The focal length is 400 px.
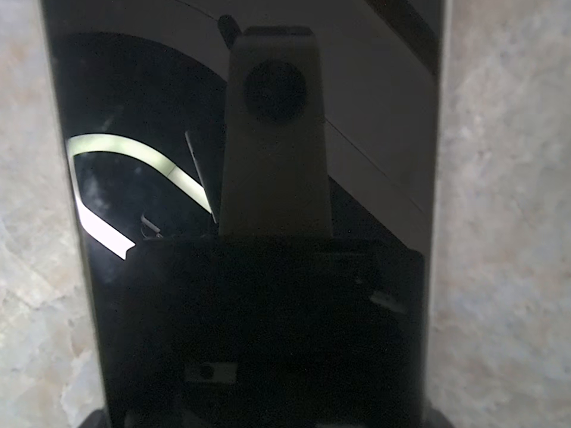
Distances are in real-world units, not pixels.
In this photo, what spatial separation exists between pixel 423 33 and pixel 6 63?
0.287ft

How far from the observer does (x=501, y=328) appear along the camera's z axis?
0.092 meters

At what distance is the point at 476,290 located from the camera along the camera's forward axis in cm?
9.0

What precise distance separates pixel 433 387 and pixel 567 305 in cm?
3.4

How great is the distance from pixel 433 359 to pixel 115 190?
80mm

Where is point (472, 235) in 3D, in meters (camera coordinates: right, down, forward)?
(0.039, 0.004, 0.088)

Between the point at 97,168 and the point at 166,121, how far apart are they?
0.018 m

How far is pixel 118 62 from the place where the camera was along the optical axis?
3.13 inches

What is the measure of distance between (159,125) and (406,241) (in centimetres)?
5.7

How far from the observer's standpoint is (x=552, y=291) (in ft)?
0.294

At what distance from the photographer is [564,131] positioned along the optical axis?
0.082m

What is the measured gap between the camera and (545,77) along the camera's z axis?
3.13 inches

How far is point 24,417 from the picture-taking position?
0.106 metres

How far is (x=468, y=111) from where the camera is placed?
0.082m

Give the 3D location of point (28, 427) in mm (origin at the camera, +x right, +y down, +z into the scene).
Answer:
(-70, 54, 107)

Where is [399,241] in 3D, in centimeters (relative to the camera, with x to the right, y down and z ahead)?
(2.4, 0.5, 8.7)

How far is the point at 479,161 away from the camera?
0.084 m

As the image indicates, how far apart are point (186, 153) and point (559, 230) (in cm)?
7.9
